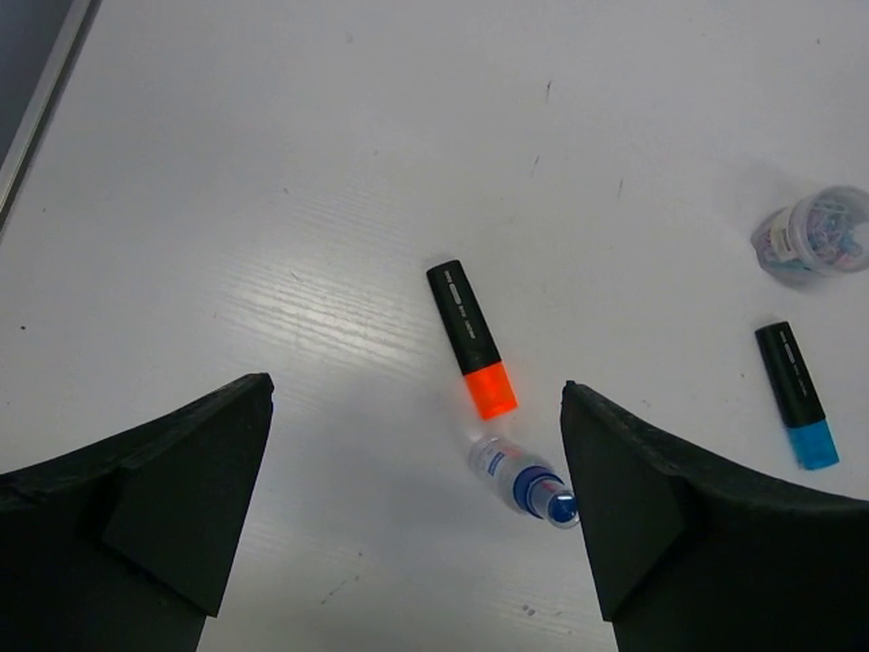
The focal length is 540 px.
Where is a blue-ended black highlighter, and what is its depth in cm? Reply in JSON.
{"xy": [804, 417], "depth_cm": 36.8}
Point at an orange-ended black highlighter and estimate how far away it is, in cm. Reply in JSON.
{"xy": [475, 349], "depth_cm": 34.0}
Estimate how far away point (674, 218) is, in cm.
38.1
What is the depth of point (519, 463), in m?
0.27
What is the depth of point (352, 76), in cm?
35.7
